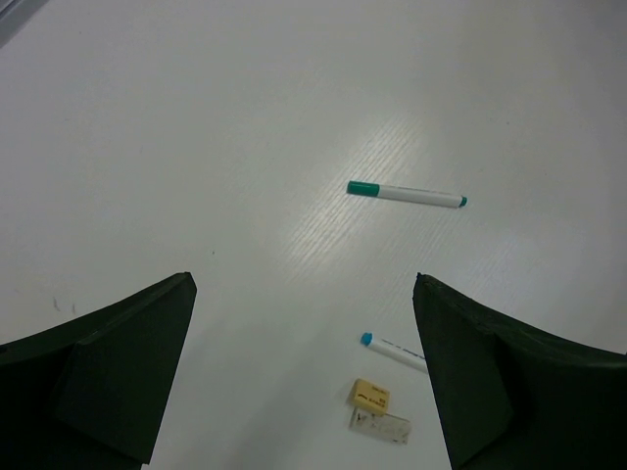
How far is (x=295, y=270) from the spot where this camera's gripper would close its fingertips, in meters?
0.23

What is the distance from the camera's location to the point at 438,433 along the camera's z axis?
365 millimetres

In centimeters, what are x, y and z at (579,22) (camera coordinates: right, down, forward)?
(30.5, -24.8, 44.3)

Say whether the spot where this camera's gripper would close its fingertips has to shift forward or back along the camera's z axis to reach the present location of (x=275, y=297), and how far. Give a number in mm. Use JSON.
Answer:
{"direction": "forward", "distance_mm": 222}

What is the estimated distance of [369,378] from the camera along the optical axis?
0.37 meters

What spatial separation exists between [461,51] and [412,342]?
1.054ft

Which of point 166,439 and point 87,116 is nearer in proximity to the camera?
point 166,439

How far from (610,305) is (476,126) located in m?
0.23

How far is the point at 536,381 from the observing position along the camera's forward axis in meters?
0.07

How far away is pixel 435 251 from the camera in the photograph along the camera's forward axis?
1.280 ft

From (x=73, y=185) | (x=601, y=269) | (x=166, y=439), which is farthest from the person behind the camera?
(x=601, y=269)

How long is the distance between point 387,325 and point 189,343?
0.19m

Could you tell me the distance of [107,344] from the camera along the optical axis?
0.09 meters

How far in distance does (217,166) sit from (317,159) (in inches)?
3.98

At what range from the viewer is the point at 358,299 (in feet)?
1.24

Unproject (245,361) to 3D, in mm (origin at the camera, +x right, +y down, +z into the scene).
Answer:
(-68, 119, 361)

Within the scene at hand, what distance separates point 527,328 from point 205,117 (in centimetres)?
37.1

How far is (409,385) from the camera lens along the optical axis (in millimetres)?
370

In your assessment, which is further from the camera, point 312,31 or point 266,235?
point 312,31

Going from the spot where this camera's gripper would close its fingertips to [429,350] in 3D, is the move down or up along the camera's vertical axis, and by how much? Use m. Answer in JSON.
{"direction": "down", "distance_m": 0.020}

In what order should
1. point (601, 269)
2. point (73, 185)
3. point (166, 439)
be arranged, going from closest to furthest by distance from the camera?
point (166, 439), point (73, 185), point (601, 269)

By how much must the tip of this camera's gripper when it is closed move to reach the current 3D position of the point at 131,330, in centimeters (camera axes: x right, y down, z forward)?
(-4.3, 0.7, -4.8)

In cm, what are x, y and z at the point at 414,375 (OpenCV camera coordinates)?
(9.5, 13.6, 37.1)

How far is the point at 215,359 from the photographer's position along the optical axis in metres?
0.36

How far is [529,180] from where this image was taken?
41.0 cm

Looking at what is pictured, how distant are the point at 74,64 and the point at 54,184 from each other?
0.13 metres
